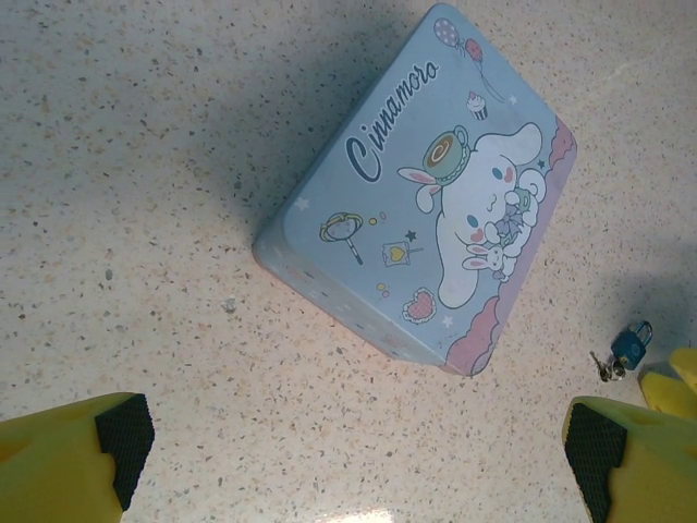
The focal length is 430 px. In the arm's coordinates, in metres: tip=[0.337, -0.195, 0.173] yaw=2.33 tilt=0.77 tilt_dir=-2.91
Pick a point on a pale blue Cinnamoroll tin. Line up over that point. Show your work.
Pale blue Cinnamoroll tin: pixel (436, 196)
Spot straight below the gripper: (228, 366)
Error right in the image ≈ 0.085 m
Error up in the image ≈ 0.089 m
Image right, in the arm's axes = (cos(yaw), sin(yaw)) = (cos(2.33), sin(2.33)) = (-0.688, 0.725)
Image up, in the arm's axes = (-sin(yaw), cos(yaw)) = (-0.725, -0.688)
Move = error right × image right + error up × image up = 0.085 × (-0.688, 0.725) + 0.089 × (-0.725, -0.688) = (-0.123, 0.000) m
Goal = tip + move = (0.337, -0.195) + (-0.123, 0.000) = (0.214, -0.195) m
Distance to move = √((-0.123)² + 0.000²) = 0.123 m
Lined up before the move (within 0.02 m)? 0.123 ≥ 0.02, so no
